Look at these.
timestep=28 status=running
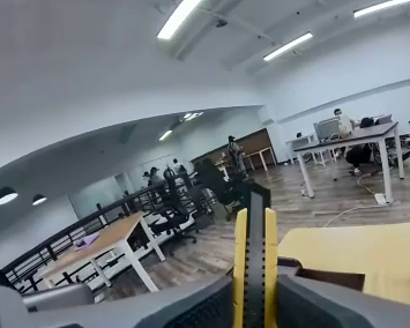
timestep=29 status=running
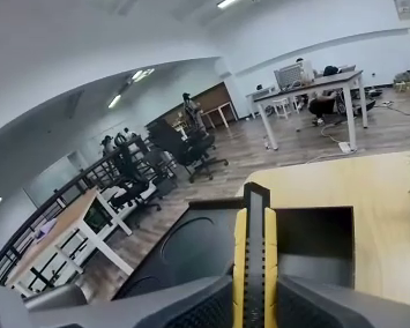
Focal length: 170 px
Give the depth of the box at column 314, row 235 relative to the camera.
0.15 m

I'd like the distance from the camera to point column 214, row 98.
5.74 m

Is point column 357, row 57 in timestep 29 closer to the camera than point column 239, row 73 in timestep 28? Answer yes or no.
yes

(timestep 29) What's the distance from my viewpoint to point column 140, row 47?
3.25 m

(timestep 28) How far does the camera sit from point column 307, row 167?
3.74 m

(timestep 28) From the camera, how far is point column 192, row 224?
3.04 m

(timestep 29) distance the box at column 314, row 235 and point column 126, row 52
3.92 m

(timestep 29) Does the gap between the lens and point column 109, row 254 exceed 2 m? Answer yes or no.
no

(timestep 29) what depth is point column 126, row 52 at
3.04 m

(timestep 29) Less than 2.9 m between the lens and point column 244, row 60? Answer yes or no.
no

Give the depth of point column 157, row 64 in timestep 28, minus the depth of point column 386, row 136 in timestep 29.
2.19 m

